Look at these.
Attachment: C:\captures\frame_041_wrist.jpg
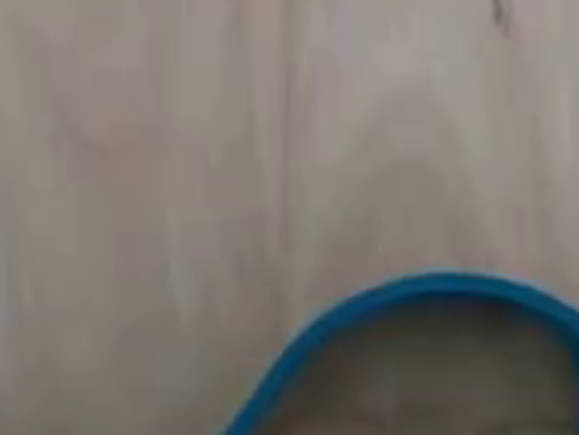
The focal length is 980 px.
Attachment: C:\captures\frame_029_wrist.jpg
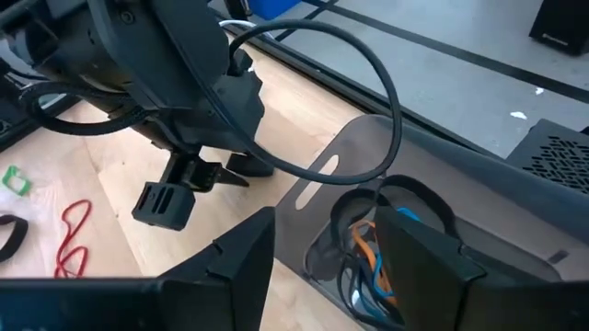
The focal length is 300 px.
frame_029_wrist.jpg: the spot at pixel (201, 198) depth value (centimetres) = 34
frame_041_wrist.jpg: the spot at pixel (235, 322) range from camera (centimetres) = 10
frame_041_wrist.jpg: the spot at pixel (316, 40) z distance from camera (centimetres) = 11
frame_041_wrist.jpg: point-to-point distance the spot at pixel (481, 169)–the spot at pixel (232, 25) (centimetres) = 3
